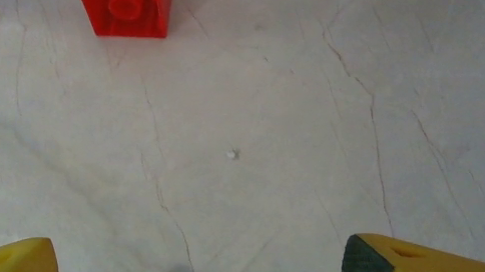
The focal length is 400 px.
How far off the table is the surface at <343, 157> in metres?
0.000 metres

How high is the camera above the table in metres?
0.139 metres

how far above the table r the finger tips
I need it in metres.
0.040 metres

